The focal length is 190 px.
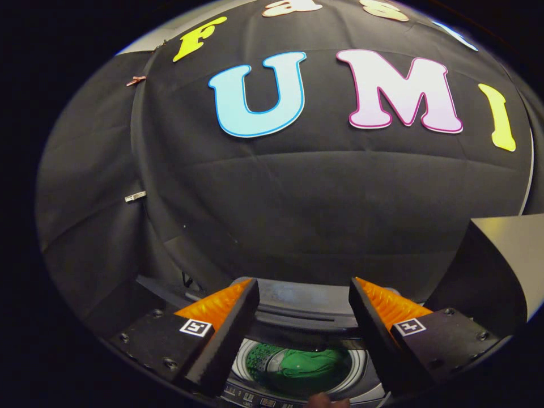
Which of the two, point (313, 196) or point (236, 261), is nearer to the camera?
point (313, 196)

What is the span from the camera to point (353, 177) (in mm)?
458

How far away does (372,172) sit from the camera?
435mm

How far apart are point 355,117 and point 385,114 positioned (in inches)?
3.24

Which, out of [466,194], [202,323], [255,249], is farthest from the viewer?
[255,249]

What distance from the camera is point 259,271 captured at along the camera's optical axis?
74.0cm

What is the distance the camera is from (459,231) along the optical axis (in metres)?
0.371

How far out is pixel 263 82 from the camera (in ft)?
1.432

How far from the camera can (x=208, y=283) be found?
94.2cm

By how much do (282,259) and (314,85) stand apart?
0.669 metres

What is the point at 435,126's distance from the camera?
30.9 centimetres

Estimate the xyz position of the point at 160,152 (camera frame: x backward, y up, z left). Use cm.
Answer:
(-67.5, 25.4, 49.9)

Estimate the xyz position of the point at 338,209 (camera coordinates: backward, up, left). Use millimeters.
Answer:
(-509, -19, -190)

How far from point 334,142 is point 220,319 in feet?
1.582

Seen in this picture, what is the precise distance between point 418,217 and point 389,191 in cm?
14.1

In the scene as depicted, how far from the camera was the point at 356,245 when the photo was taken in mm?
535

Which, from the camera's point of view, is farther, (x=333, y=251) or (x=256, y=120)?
(x=333, y=251)

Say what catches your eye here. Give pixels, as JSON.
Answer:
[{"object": "washing machine", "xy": [302, 317]}, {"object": "lid", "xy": [506, 266]}]
